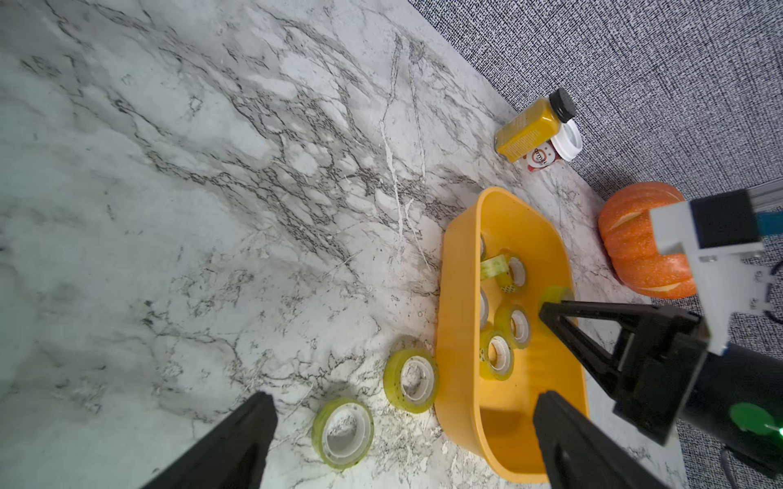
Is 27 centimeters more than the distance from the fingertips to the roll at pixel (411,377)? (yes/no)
Yes.
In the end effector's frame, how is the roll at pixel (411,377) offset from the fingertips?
Right by 1.0 centimeters; down by 11.5 centimeters; forward by 10.5 centimeters.
